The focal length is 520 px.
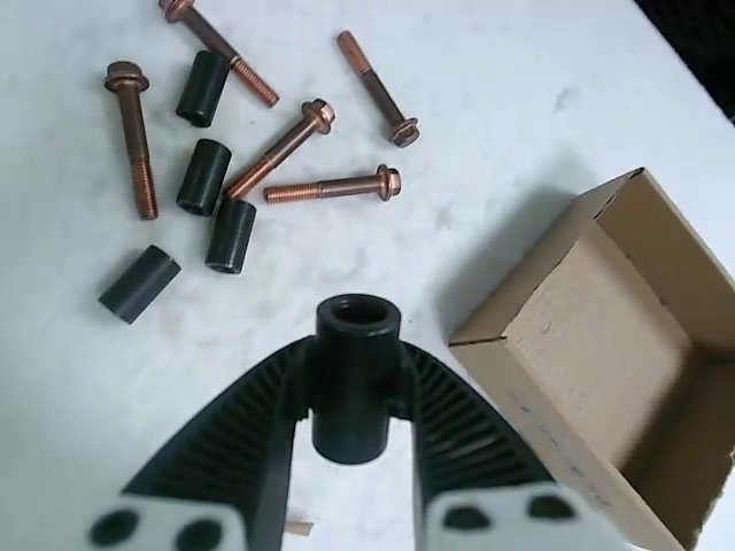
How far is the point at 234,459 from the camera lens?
3.50 inches

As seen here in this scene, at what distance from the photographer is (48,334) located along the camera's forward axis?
22.1 cm

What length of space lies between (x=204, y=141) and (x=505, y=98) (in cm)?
19.0

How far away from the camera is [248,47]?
27.7 centimetres

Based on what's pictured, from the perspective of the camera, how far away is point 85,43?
249 millimetres

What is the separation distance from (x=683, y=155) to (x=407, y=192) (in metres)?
0.224

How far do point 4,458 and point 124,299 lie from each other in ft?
0.255

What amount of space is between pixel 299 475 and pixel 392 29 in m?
0.254

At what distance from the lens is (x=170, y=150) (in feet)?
0.830

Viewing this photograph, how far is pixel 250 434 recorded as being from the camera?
9.5 centimetres

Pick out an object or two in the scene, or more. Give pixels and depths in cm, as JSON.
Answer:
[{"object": "black sleeve", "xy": [354, 397], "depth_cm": 11.9}]

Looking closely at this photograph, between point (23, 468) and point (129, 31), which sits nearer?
point (23, 468)

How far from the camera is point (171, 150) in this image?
9.96 inches

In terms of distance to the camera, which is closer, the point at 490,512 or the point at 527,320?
the point at 490,512

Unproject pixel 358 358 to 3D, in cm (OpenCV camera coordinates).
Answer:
(-0.4, 1.8, 11.5)

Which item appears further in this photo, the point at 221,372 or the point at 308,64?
the point at 308,64

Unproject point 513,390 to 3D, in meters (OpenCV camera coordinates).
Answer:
(0.068, 0.057, 0.260)

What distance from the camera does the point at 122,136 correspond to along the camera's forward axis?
24.7 cm
